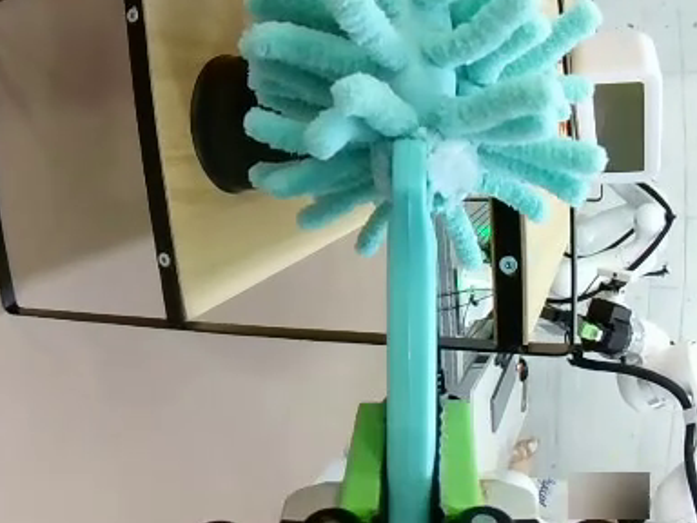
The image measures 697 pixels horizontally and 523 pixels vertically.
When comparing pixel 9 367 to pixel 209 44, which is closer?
pixel 209 44

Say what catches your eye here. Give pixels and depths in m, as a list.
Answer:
- shelf [180,129]: 0.336 m
- duster handle [409,367]: 0.127 m

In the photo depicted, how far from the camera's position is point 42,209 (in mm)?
440

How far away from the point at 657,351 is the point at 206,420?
2.628ft

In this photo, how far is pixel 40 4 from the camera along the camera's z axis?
423 millimetres

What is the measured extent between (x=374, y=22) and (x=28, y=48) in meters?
0.39

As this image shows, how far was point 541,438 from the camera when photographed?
149.74 inches

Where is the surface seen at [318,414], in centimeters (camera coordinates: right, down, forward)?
(-3.9, 20.2, 85.2)

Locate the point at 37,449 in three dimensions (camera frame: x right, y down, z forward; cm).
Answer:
(-22.7, 13.7, 43.3)

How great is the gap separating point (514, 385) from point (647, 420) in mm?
1212

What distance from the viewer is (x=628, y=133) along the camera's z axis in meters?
0.49

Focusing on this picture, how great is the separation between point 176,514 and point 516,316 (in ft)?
1.47

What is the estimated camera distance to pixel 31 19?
1.370 feet

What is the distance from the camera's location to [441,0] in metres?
0.13

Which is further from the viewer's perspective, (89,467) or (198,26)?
(89,467)

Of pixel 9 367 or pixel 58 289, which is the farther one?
pixel 58 289

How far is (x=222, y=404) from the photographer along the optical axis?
653 millimetres

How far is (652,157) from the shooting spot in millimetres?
506
